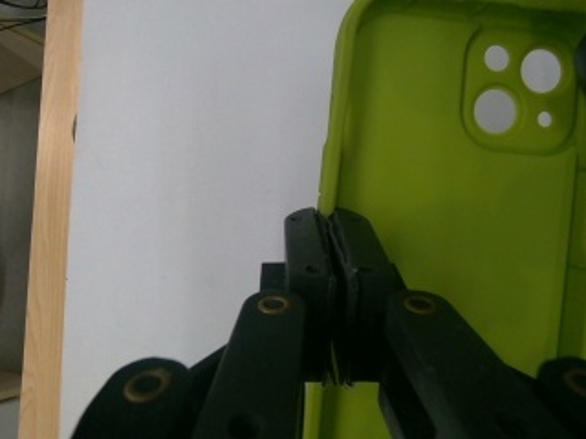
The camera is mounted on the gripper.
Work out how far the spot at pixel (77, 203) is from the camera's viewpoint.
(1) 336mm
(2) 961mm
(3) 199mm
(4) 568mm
1

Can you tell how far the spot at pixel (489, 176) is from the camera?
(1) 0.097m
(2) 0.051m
1

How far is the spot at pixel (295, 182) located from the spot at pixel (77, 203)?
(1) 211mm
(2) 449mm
1

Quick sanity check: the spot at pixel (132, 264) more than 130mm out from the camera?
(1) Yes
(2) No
1

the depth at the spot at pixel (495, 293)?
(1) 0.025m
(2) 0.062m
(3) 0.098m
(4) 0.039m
3

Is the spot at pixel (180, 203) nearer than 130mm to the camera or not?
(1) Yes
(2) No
2

